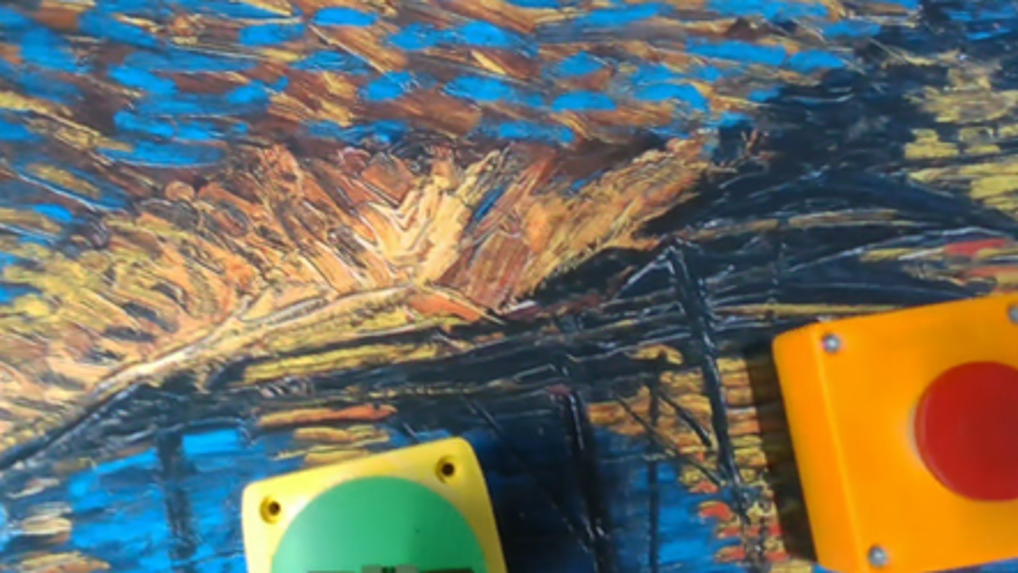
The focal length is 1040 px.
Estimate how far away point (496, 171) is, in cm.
38.8
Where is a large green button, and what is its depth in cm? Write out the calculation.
Position in the image: (355, 525)
Edges: (283, 539), (469, 526)
Apparent size = sqrt((469 - 283)^2 + (539 - 526)^2) = 186 px
Actual size ≈ 5.1 cm
Depth = focal length * actual size / apparent size = 1040 * 5.1 / 186 = 28.5 cm
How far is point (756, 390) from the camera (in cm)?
37.7
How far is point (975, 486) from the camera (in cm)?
28.7
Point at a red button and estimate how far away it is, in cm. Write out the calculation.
Position in the image: (938, 440)
Edges: (988, 362), (988, 500)
Apparent size = 500 - 362 = 138 px
Actual size ≈ 3.8 cm
Depth = focal length * actual size / apparent size = 1040 * 3.8 / 138 = 28.6 cm
